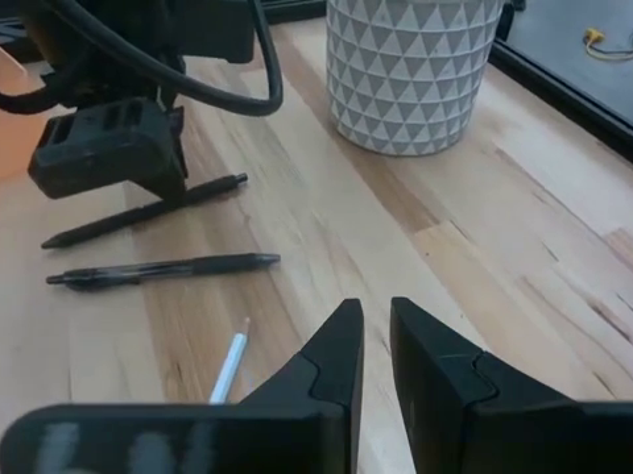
### Could you figure out which of the point at 367,44 and the point at 511,170 is farther away?
The point at 511,170

### Which has the larger depth value, the point at 37,298 or the point at 631,21?
The point at 631,21

### Could you figure out which of the point at 376,87 and the point at 512,149 is farther away?
The point at 512,149

### What's the range from the camera to the point at 425,415? Roughly is fine.
~78 millimeters

### How far apart, point to point, are the point at 511,170 and the point at 425,415? Roughly is fine.
~321 millimeters

